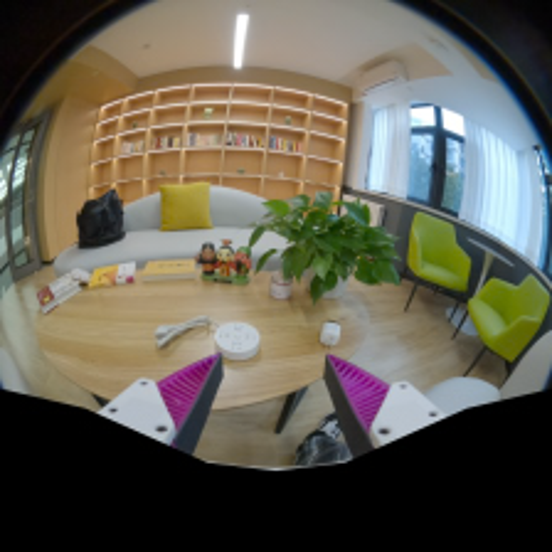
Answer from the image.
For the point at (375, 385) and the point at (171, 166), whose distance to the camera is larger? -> the point at (171, 166)
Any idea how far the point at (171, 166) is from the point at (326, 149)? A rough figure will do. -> 7 feet
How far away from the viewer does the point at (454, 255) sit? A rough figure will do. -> 5 feet
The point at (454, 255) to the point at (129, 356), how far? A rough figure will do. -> 7 feet
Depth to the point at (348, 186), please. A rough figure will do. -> 9 feet
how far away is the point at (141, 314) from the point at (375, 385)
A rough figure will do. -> 2 feet
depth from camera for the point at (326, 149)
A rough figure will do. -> 9 feet
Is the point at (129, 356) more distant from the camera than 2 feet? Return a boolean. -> false
